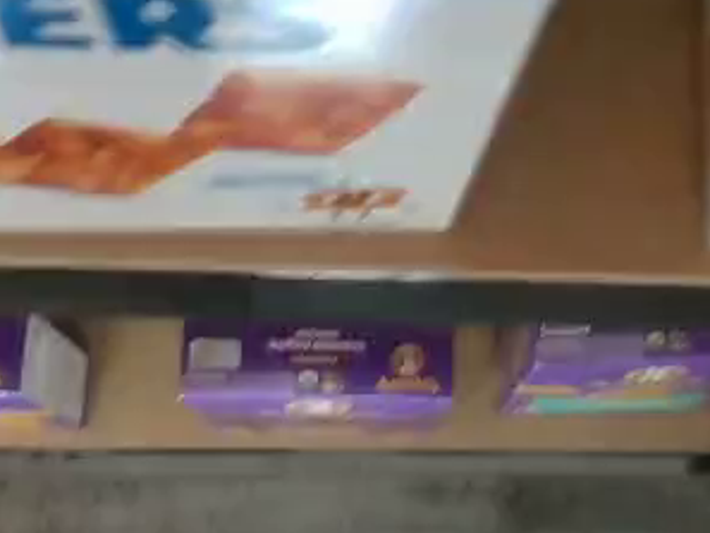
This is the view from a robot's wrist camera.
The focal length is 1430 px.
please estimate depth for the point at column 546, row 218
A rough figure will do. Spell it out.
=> Two hundred eighty-six millimetres
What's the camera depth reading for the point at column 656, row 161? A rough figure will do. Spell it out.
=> Two hundred eighty-eight millimetres
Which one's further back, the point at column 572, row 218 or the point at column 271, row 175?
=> The point at column 572, row 218
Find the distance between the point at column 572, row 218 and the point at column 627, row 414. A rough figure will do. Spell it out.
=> Six hundred sixty-six millimetres
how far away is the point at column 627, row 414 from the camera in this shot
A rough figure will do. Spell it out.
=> Nine hundred thirty millimetres
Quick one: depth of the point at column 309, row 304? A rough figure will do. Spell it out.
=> Three hundred sixteen millimetres
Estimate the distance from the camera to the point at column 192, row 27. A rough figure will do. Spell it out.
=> One hundred sixty-eight millimetres
